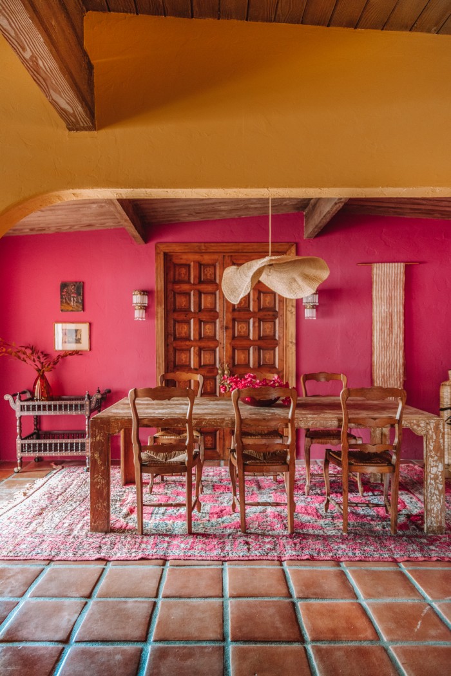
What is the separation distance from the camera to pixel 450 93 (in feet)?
7.31

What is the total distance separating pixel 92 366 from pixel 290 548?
327cm

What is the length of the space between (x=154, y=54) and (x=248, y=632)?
2.91 m

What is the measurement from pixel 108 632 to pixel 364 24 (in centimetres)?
329

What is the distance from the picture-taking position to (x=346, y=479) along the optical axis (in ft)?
10.3

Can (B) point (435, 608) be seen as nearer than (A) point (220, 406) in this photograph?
Yes

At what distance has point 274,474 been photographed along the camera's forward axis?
13.6 ft

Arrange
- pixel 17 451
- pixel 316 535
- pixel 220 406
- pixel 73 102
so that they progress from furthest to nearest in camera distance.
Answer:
pixel 17 451 > pixel 220 406 > pixel 316 535 > pixel 73 102

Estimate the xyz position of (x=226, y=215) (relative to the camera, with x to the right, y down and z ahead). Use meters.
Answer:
(0.01, -1.46, 5.11)

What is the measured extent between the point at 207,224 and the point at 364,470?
3374 millimetres

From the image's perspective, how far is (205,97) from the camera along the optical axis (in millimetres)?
2201

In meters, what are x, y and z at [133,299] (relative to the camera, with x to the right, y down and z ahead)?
(-1.09, -0.46, 5.09)

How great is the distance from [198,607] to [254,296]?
11.9ft

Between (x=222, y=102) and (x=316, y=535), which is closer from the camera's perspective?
(x=222, y=102)

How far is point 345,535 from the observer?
3.07m

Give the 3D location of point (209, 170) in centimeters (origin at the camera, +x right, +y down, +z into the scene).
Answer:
(-8, -85, 218)

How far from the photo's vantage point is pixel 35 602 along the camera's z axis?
2303 millimetres

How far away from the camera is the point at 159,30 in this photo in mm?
2219

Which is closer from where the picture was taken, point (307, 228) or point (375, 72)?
point (375, 72)

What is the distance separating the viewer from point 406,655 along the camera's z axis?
1.92 metres

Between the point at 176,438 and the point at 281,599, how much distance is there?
1.74 m

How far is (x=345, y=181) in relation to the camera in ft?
7.25

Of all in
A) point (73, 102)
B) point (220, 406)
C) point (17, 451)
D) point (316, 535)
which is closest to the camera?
point (73, 102)
